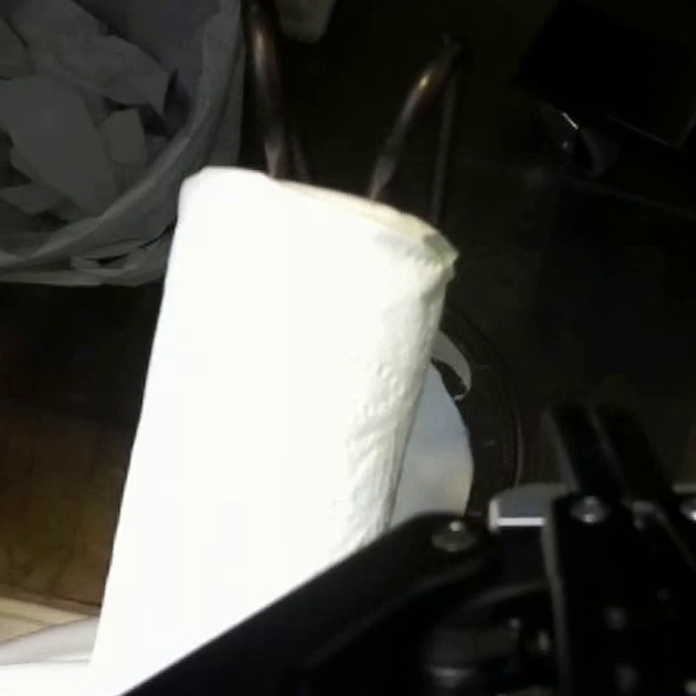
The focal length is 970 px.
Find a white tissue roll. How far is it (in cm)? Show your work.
Pixel: (310, 272)
Edges: (139, 422), (397, 472)
Span in the image = sqrt((397 - 139)^2 + (472 - 422)^2) = 263 px
Real span: about 5.2 cm
Distance from the camera = focal length * real span / span in the image = 970 * 5.2 / 263 = 19.2 cm
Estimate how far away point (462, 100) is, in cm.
85.3
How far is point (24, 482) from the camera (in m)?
0.771
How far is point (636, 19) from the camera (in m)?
0.870
